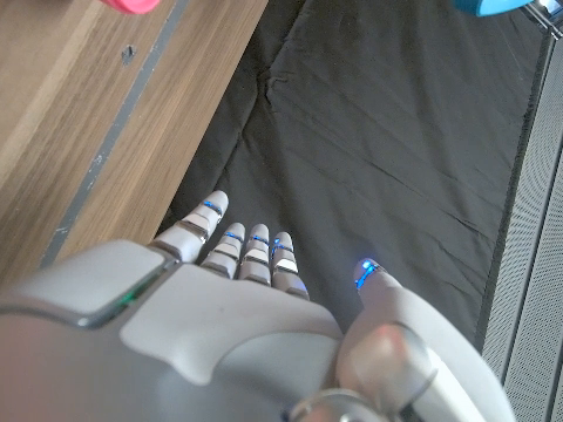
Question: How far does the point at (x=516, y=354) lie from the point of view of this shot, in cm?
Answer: Around 111.6 centimetres

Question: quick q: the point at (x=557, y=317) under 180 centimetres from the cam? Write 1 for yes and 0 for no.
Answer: 1

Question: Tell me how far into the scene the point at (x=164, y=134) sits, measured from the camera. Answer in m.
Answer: Around 0.349 metres

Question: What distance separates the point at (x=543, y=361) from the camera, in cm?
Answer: Around 101.2 centimetres

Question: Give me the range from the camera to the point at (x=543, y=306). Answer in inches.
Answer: Around 42.7 inches

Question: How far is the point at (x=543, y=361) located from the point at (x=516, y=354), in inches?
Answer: Around 4.3 inches

